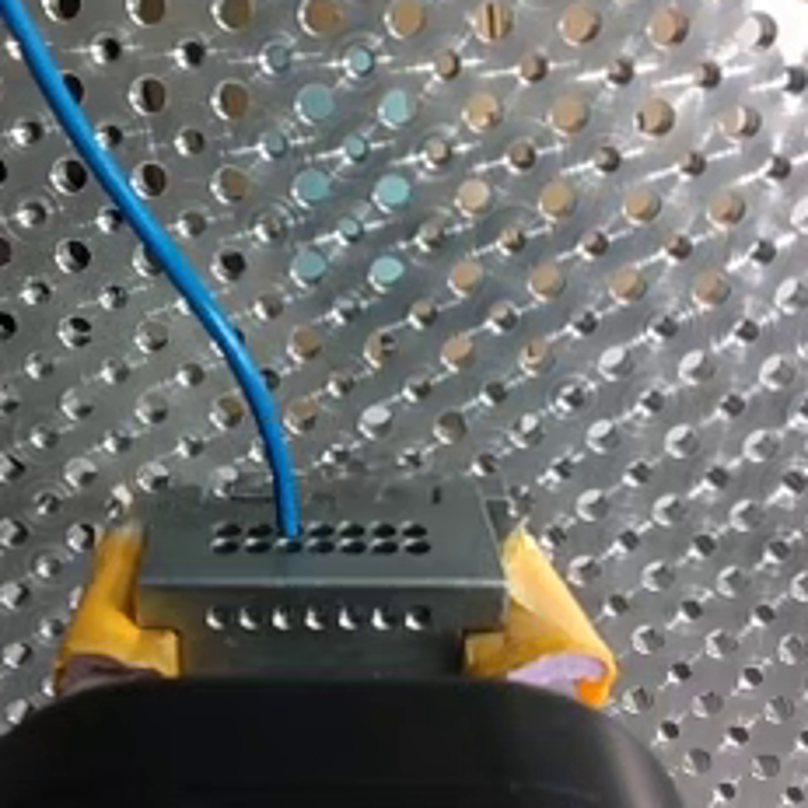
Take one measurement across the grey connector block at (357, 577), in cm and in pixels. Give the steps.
True size ≈ 4.4 cm
Edge pixels: (141, 577), (501, 577)
Size in pixels = 501 - 141 = 360 px
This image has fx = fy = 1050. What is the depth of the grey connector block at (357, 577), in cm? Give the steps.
Depth = focal length · true size / size in pixels = 1050 · 4.4 / 360 = 12.8 cm
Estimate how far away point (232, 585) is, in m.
0.128
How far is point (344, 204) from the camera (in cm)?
26.2
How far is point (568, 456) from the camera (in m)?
0.282
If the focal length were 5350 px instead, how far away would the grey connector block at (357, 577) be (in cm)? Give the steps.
Depth = focal length · true size / size in pixels = 5350 · 4.4 / 360 = 65.4 cm
